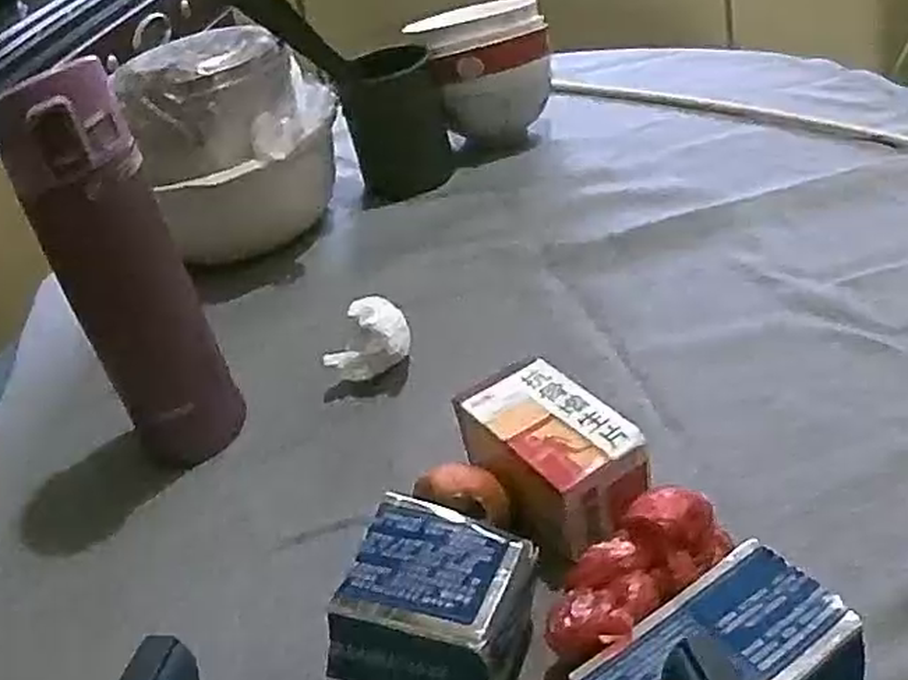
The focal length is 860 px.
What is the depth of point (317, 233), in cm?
63.2
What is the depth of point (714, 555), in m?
0.32
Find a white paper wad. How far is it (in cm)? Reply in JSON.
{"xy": [374, 340], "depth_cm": 46.2}
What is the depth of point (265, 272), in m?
0.60
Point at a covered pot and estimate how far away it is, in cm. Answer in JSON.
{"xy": [232, 145], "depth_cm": 55.3}
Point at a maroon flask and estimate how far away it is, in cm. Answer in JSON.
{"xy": [120, 264], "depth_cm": 38.8}
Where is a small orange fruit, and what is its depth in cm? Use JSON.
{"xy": [465, 489], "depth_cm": 35.6}
